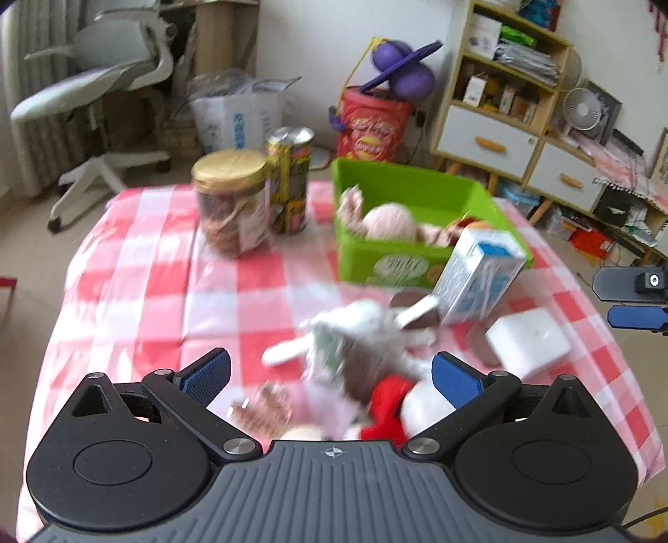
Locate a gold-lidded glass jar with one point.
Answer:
[234, 200]

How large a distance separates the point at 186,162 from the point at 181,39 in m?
0.544

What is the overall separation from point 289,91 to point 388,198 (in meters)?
1.034

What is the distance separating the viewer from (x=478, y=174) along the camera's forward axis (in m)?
1.106

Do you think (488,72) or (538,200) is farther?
(538,200)

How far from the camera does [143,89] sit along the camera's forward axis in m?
1.129

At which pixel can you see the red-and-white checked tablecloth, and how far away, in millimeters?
(138,284), 316 millimeters

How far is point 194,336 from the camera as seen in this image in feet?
0.930

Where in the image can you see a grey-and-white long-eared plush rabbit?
(358, 334)

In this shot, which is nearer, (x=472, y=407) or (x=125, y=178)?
(x=472, y=407)

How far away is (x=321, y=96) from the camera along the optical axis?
1192 millimetres

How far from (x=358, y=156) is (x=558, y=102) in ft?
2.965

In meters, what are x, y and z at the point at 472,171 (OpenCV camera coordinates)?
(0.556, -0.442, 1.107)

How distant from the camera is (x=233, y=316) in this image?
0.306 m

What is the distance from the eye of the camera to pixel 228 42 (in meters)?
1.017

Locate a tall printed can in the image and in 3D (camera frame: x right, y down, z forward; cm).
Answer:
(289, 179), at (-5.1, -12.0, 34.9)

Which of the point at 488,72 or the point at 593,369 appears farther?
the point at 488,72

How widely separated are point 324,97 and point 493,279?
123.3 cm

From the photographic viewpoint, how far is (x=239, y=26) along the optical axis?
1008 millimetres

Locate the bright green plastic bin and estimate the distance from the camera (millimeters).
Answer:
[422, 188], 478 millimeters

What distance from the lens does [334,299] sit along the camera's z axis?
338 millimetres

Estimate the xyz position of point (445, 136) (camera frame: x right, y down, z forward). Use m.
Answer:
(0.395, -0.515, 0.967)

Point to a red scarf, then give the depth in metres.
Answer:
(392, 411), 0.206 metres
